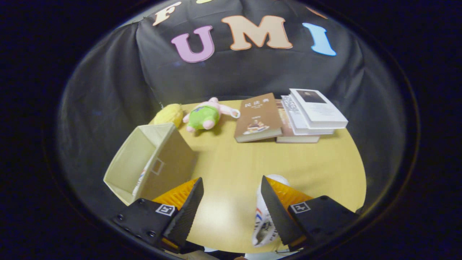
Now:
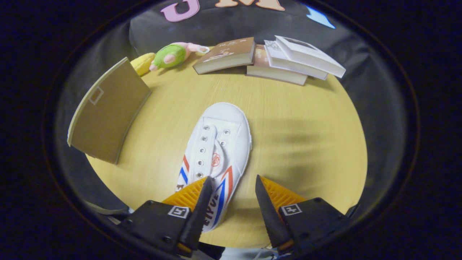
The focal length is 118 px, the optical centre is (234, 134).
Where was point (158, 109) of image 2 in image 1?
[213, 174]
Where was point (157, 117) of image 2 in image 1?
[213, 181]
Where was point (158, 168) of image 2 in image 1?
[227, 219]
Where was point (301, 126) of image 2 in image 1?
[318, 177]
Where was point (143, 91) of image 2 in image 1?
[191, 156]
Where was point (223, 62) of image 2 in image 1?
[260, 134]
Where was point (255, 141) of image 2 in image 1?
hidden
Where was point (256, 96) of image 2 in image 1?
[288, 161]
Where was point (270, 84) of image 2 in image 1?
[295, 148]
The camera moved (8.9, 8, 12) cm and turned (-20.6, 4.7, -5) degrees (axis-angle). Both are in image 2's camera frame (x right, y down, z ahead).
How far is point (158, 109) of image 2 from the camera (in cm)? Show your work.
Match in image 1: (213, 174)
Lens distortion: too large to triangulate
Depth by eye ~ 25.4 cm
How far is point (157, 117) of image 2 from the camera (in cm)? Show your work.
Match in image 1: (213, 181)
Lens distortion: too large to triangulate
Depth by eye ~ 24.4 cm
